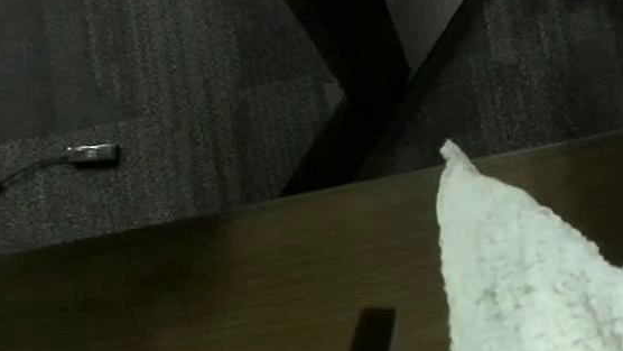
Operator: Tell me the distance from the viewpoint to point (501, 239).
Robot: Depth: 20 cm.
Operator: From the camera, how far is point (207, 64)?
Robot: Roughly 128 cm from the viewpoint.
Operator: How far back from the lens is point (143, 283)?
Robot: 46 cm or so.
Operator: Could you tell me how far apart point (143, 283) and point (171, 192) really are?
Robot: ~80 cm
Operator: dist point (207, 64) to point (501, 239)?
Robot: About 112 cm apart.
